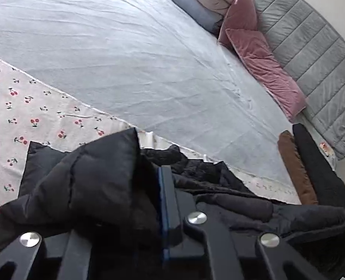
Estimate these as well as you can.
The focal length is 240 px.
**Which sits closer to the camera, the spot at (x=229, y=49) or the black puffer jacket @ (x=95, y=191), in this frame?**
the black puffer jacket @ (x=95, y=191)

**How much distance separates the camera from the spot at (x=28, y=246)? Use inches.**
2.4 inches

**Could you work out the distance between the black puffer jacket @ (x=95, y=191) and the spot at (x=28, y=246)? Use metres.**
0.032 metres

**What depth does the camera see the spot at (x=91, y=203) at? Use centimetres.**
8.0 centimetres

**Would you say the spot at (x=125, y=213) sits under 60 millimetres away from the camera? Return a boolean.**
false

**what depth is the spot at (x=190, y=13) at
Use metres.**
1.317 metres

